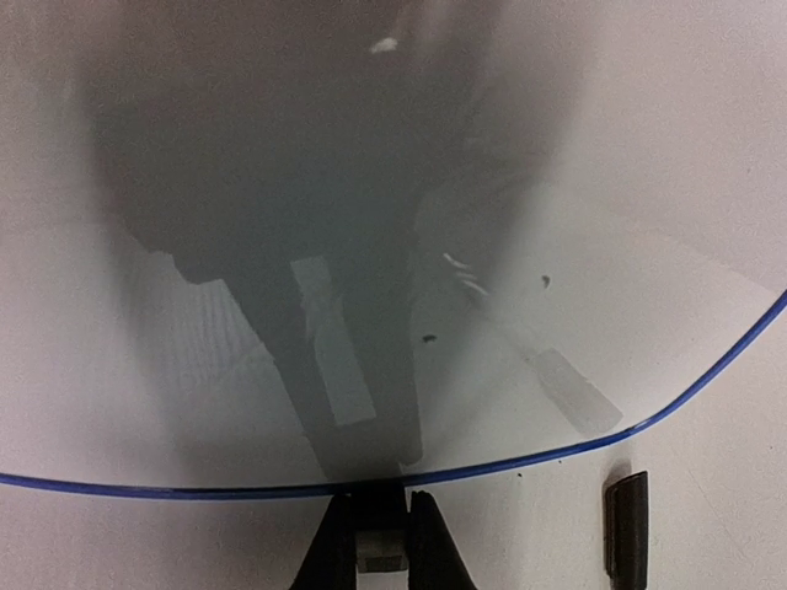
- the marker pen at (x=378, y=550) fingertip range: 1 cm
